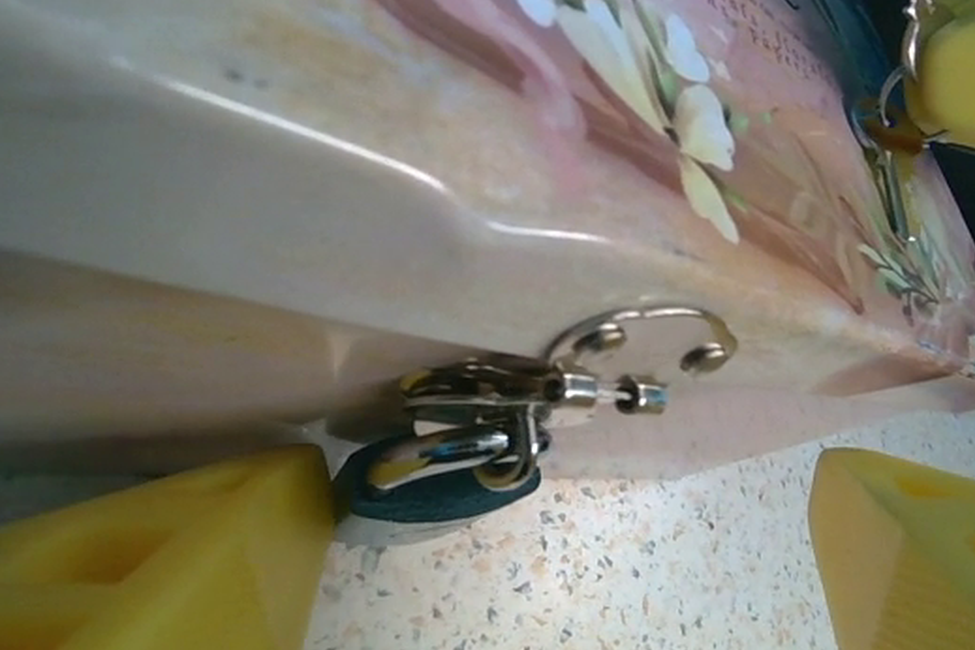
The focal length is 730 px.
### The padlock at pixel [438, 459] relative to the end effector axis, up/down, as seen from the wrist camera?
9mm up

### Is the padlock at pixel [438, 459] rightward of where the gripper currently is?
No

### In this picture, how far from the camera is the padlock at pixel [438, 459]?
84mm

